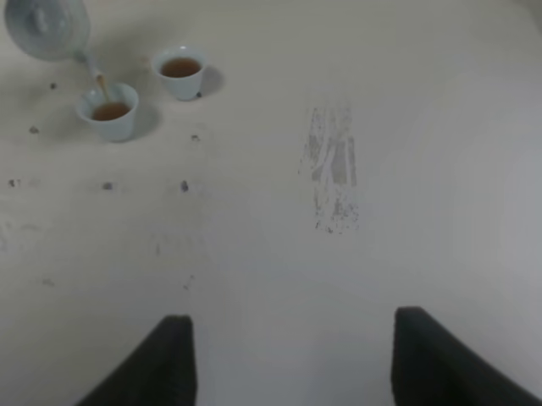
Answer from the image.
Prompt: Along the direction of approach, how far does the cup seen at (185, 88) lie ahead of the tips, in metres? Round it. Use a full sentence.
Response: To be level with the cup seen at (185, 88), the gripper must still advance 0.44 metres.

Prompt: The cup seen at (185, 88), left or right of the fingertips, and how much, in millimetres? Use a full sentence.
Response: Centering the tool tip on the cup seen at (185, 88) calls for a sideways translation of 90 millimetres to the left.

